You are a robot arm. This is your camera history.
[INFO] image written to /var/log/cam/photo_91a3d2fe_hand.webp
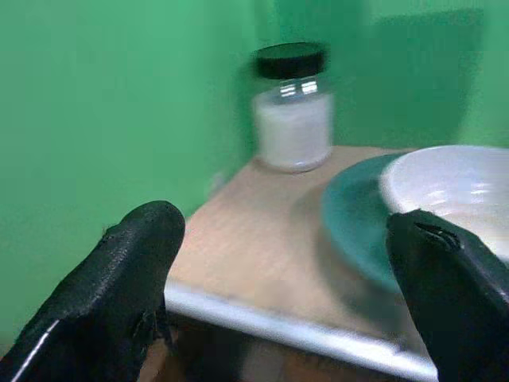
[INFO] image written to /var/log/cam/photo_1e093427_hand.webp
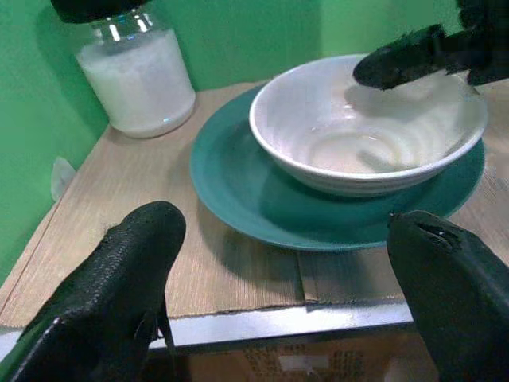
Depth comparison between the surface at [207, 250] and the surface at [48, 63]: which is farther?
The surface at [48, 63].
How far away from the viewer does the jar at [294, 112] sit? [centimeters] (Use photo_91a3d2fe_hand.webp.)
39.2 cm.
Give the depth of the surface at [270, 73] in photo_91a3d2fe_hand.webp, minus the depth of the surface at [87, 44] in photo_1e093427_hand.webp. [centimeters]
7.4 cm.
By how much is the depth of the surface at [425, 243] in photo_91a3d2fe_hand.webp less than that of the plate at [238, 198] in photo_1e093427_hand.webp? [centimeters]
16.4 cm.
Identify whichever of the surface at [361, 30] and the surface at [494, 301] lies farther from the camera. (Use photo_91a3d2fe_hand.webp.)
The surface at [361, 30].
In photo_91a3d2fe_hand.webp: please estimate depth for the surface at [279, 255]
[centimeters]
30.9 cm.
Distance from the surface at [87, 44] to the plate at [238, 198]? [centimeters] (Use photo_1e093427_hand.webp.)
20.9 cm.
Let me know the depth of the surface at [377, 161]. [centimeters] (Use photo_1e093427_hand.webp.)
25.0 cm.
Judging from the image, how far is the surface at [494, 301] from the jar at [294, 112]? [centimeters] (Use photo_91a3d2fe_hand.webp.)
35.3 cm.
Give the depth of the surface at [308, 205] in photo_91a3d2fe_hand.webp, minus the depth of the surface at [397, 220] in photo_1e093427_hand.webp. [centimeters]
27.4 cm.
